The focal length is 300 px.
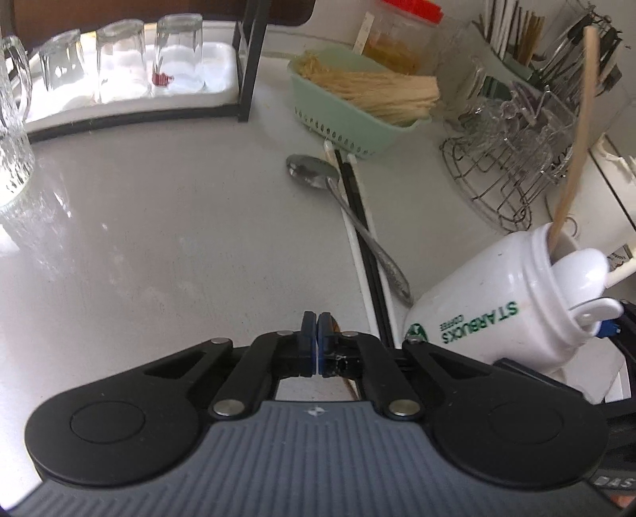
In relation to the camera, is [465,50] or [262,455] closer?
[262,455]

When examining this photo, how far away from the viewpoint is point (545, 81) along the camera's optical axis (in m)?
0.363

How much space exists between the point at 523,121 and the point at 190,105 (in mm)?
383

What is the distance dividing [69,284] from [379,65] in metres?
0.379

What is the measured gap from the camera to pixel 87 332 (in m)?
0.144

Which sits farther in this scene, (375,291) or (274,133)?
(274,133)

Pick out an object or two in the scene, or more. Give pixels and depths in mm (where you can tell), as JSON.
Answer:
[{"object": "silver spoon", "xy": [318, 174], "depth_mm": 259}, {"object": "green basket", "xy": [349, 115], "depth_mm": 241}, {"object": "jar", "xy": [489, 302], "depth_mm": 130}, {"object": "glass mug", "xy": [12, 119]}, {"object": "copper spoon", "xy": [336, 324]}]

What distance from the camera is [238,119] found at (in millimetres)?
273

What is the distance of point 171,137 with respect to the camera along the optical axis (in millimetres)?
242

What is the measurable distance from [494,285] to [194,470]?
0.144m

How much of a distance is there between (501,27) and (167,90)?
43.2 cm

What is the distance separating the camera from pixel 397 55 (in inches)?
12.03

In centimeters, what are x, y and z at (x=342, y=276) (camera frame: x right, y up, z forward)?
(1.8, -1.9, 22.1)

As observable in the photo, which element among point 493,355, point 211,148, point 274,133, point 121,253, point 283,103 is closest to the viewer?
point 493,355

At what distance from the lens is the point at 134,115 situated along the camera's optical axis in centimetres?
22.8

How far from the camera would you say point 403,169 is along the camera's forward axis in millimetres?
310

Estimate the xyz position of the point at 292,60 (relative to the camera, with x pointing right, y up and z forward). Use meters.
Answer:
(-0.024, 0.186, 0.250)

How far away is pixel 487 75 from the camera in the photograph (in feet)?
1.080
